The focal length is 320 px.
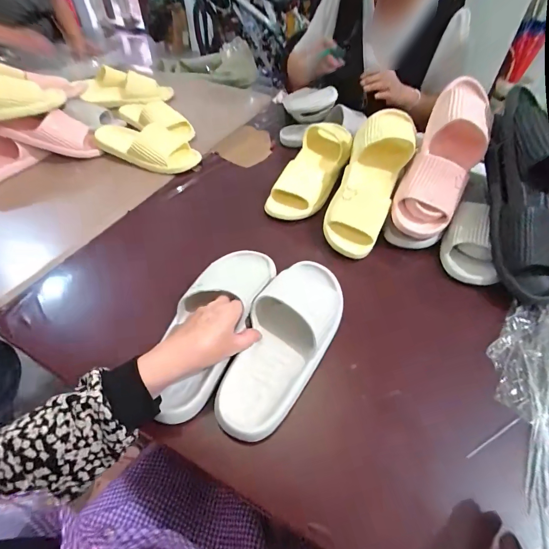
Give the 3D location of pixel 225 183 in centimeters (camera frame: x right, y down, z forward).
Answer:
(-11.2, -21.1, 74.6)

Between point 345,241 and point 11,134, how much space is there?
0.762 metres

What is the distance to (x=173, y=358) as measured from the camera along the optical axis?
0.371 meters

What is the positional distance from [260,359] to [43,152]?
72.9cm

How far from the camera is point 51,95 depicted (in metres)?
0.743

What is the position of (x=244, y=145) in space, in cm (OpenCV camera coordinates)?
(-8.2, -35.5, 89.3)

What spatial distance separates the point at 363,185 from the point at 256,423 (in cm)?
43.5

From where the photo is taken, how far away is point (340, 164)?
71.9cm

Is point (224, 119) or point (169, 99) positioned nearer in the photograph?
point (169, 99)

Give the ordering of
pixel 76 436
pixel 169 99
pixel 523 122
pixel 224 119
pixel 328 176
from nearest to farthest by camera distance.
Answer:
pixel 76 436 → pixel 523 122 → pixel 328 176 → pixel 169 99 → pixel 224 119

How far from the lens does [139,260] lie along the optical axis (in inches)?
28.25

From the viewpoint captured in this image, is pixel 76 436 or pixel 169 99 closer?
pixel 76 436

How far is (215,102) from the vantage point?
1.272 m

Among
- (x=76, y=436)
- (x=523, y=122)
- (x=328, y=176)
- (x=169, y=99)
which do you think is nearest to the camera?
(x=76, y=436)

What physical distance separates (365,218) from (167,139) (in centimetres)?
53.5

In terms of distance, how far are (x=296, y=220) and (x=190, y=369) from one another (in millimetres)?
382

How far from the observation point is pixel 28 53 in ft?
3.632

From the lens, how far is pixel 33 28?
117.1cm

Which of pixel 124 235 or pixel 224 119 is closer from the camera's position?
pixel 124 235

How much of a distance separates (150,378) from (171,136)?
64.7cm

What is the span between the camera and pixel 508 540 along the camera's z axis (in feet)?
1.065

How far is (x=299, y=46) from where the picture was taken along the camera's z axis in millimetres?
1096

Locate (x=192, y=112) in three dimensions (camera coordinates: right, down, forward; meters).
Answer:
(-0.318, -0.628, 1.250)
